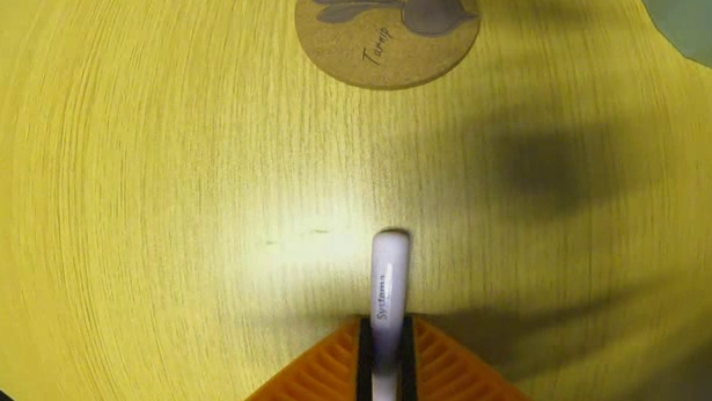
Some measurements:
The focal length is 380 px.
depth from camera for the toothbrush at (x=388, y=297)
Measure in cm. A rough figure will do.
approx. 14 cm
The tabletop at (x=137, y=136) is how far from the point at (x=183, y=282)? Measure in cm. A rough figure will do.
approx. 8 cm
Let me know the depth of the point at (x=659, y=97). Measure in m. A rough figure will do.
approx. 0.14 m
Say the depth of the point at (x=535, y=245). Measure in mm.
approx. 140 mm
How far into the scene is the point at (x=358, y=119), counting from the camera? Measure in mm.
approx. 148 mm
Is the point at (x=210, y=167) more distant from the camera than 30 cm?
no
